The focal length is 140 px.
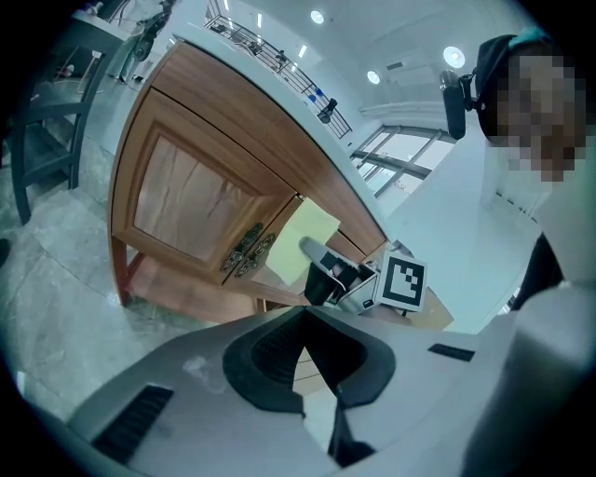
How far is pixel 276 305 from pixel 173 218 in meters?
0.485

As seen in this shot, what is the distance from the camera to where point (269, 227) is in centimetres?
24.2

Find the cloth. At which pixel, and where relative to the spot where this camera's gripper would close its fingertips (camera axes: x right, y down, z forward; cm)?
(295, 253), offset (-1.6, -2.6, 12.9)

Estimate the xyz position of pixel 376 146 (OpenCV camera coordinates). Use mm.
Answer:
(2536, -3032, 3874)

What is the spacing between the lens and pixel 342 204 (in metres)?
0.251

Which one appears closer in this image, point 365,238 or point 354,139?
point 365,238

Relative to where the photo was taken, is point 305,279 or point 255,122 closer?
point 255,122

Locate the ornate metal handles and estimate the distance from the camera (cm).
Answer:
(239, 254), 25.7 cm

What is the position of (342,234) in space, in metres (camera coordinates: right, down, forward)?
(0.090, -0.007, 0.296)

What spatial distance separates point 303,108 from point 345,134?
6.107 m

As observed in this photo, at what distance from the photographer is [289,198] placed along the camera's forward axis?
0.721ft

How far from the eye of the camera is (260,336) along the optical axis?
2.50 inches

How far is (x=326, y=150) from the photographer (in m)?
0.185

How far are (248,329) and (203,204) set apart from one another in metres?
0.206

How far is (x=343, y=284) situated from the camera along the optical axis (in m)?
0.184

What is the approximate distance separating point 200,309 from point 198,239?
378 millimetres

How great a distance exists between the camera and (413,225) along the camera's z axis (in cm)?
204.1

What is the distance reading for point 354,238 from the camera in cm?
31.4

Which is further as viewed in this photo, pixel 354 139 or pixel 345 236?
pixel 354 139
